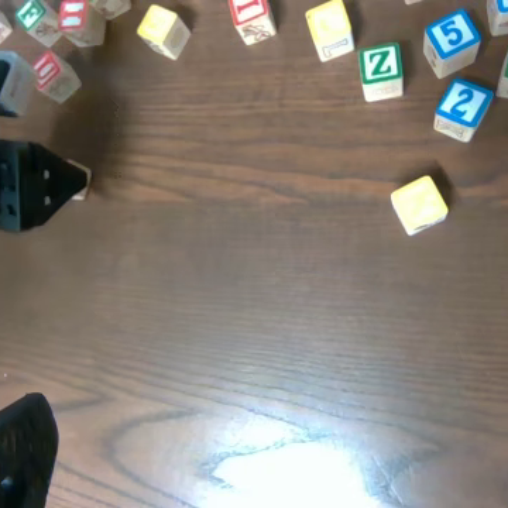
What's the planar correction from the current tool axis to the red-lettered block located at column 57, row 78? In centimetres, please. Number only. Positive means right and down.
-20.4, -4.2
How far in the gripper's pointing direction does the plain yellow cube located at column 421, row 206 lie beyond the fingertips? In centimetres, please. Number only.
23.6
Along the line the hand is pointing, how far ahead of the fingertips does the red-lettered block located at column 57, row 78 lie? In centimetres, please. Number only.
38.4
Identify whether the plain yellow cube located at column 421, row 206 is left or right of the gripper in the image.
right
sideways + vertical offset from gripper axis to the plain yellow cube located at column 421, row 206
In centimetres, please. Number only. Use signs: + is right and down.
10.4, 3.4
